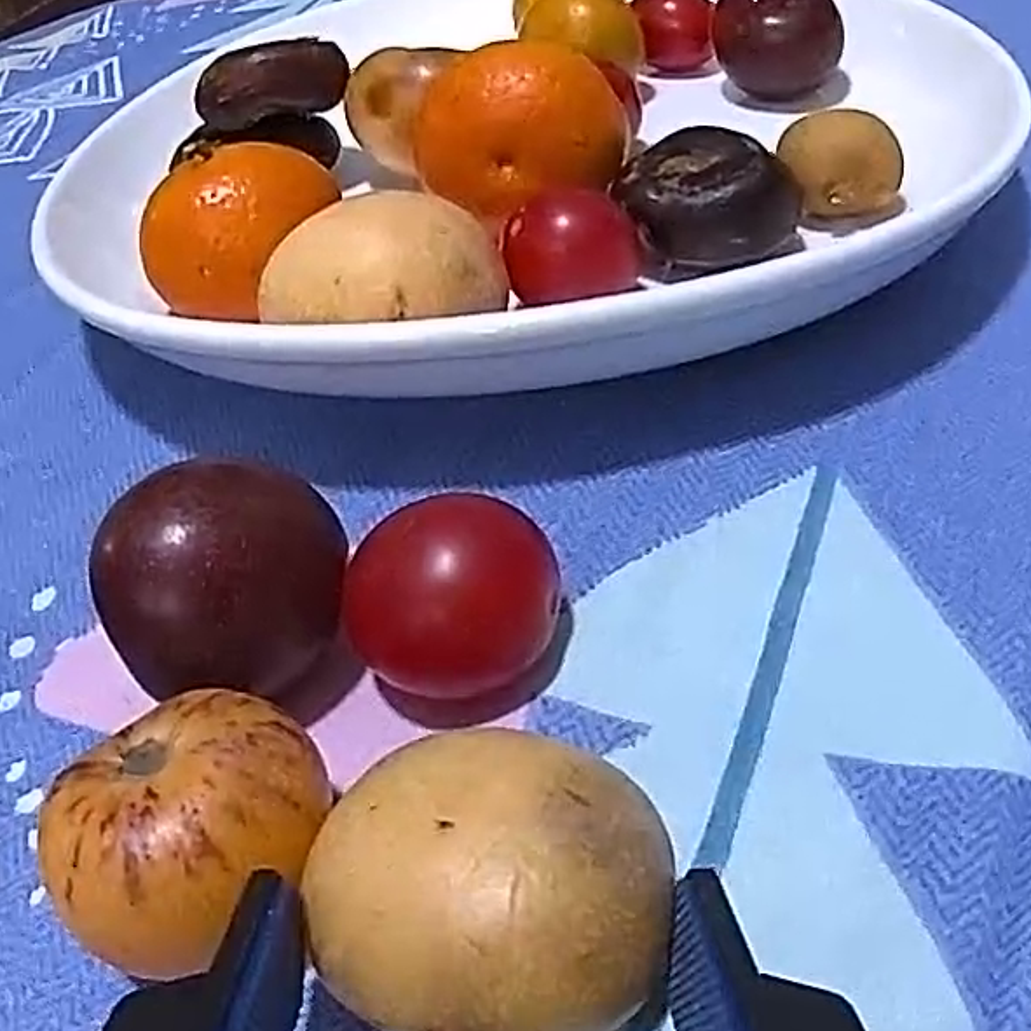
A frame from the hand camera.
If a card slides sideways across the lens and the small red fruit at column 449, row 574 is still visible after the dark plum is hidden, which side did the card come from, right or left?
left
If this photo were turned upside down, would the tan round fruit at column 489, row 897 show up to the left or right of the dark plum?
left
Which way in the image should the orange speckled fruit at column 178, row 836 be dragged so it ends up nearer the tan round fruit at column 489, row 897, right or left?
right
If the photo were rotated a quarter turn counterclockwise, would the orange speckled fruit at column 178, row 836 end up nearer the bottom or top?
bottom
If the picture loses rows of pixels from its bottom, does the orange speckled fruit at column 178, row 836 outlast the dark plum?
no
